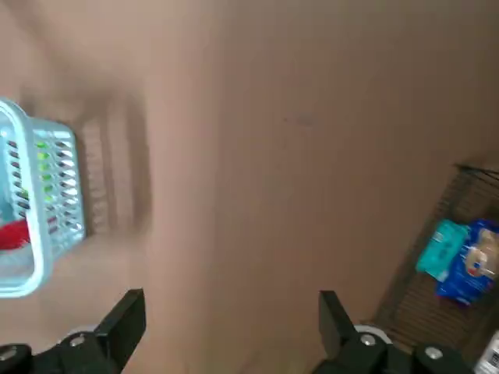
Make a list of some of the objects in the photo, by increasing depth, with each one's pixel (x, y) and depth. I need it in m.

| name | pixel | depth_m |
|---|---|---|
| light blue plastic basket | [40, 184] | 0.476 |
| blue snack bag | [472, 273] | 0.549 |
| teal snack package | [449, 237] | 0.566 |
| red object | [13, 235] | 0.627 |
| black wire basket | [410, 312] | 0.661 |

